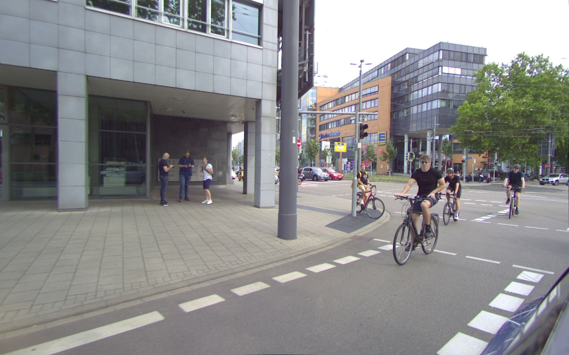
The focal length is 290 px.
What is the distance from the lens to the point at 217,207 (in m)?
10.1

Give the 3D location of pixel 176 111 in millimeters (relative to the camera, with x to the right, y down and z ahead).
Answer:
(-4833, -2826, 13662)

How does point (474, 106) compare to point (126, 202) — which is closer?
point (126, 202)

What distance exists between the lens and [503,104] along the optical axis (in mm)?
45021

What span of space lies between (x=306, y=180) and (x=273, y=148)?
915 inches

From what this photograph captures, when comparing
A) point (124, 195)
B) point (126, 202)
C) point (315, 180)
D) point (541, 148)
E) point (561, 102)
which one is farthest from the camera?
point (541, 148)

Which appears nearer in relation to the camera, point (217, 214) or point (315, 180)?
point (217, 214)

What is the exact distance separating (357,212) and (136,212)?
739 cm

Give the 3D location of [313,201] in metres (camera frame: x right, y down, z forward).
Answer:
(1.52, 1.22, 13.58)

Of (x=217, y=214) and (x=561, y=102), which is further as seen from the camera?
(x=561, y=102)

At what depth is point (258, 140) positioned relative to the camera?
1100 centimetres

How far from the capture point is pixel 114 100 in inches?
454

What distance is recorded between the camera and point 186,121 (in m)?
18.5

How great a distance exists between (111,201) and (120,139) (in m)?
8.40

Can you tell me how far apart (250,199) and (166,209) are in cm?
441

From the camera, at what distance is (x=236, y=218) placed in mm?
8349

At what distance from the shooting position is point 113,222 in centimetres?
696

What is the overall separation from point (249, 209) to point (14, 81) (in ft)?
27.2

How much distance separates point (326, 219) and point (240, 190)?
9553 mm

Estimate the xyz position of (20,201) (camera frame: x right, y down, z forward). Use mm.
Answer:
(-8121, 831, 9167)

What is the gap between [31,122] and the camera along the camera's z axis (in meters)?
11.3

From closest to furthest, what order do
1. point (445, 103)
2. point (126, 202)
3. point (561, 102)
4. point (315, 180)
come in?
point (126, 202) → point (315, 180) → point (561, 102) → point (445, 103)

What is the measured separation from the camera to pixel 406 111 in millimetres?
69380
